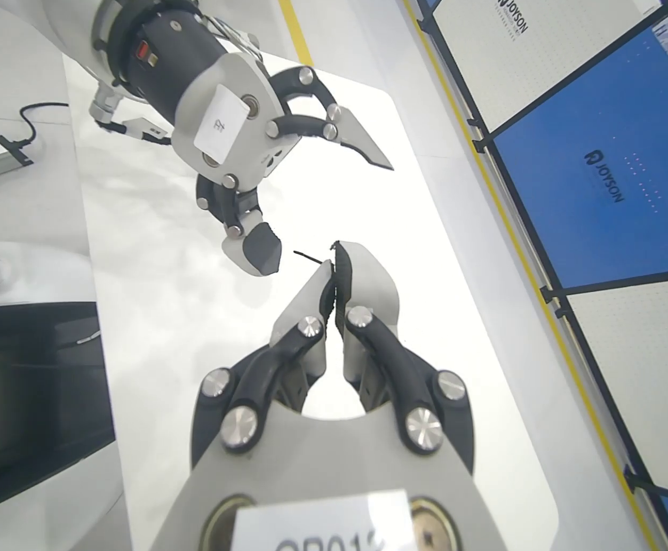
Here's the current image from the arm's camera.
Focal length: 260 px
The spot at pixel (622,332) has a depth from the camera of 5.2 ft.
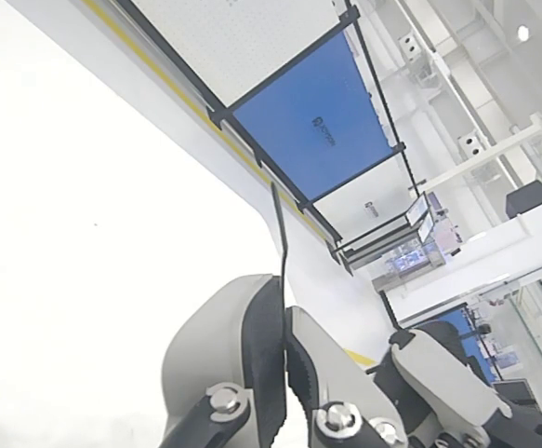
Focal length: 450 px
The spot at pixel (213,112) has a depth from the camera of 9.3 ft.
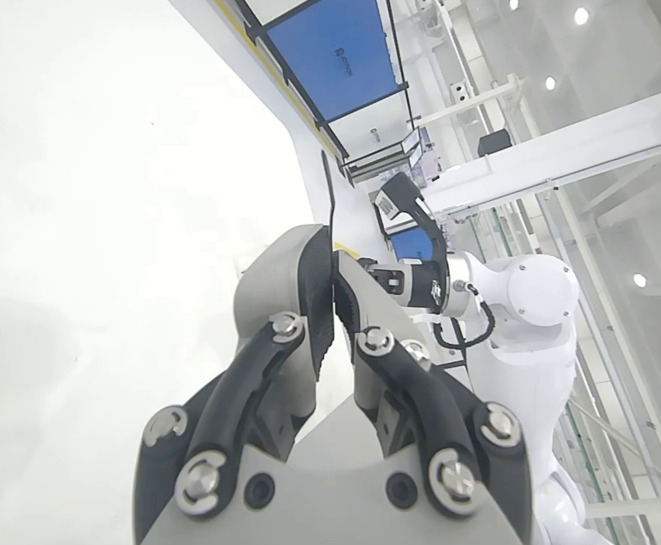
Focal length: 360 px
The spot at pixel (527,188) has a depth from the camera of 12.4 ft.
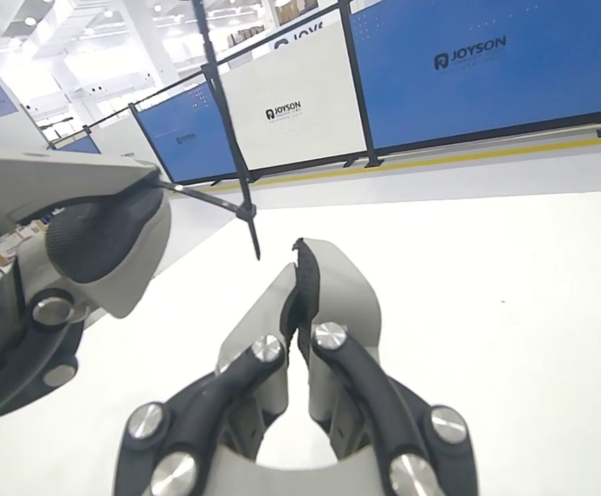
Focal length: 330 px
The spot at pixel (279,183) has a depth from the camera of 9.3 ft.
